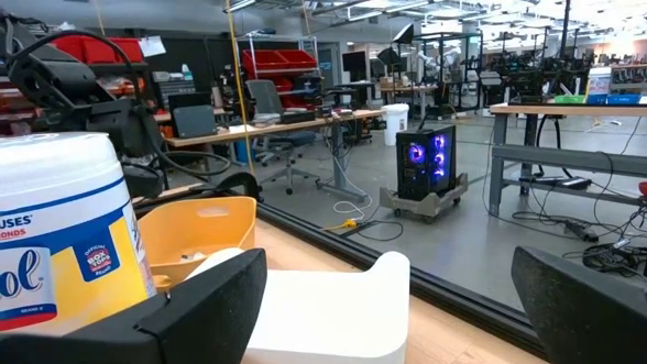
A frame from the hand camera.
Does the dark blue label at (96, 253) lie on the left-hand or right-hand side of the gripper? left
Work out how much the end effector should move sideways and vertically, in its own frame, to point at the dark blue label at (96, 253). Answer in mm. left: 133, down: 28
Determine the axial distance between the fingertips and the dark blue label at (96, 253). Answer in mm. 53
